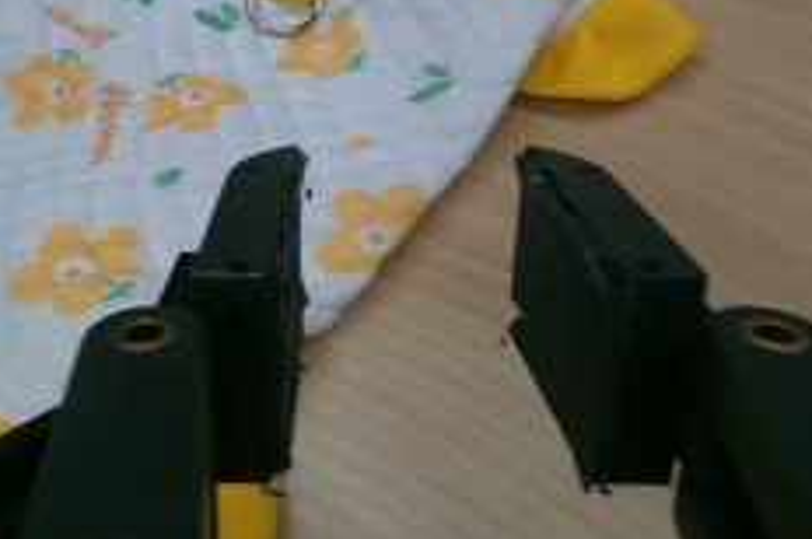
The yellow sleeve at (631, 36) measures 2.8 cm across.
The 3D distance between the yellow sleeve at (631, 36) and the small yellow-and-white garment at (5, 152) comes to 18.4 cm.
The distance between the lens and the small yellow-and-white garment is 21.1 cm.
